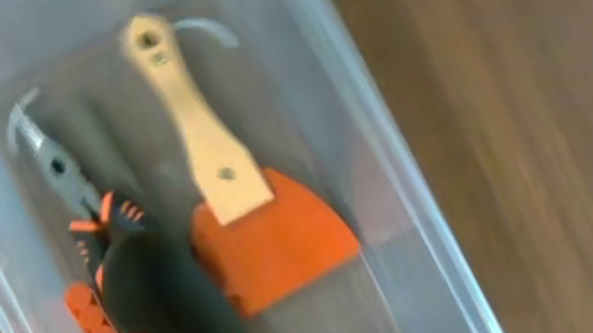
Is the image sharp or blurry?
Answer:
Somewhat blurry
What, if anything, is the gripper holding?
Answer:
The gripper doesn't appear to be holding anything that can be seen.
Work out how far the spot at [169, 113] is from the camera's viewpoint. Use cm. A rough figure will do.
Answer:
35
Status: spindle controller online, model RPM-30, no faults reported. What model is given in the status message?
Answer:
The model given is RPM-30.
What distance separates the spot at [398, 265] from the camera, in cm? A rough figure will do.
Answer:
36
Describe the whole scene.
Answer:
A clear plastic bin sits on a brown, wood-look surface. Inside it are a scraper with a pale wooden handle and an orange blade, and a metal-tipped tool with black and orange parts. A dark, blurry shape covers part of the view at the bottom.
What's the depth to the spot at [249, 212], in cm? A rough figure will do.
Answer:
34
Let me know the depth of the wooden-handled scraper @ [206, 135]. Use cm. A rough figure will do.
Answer:
34
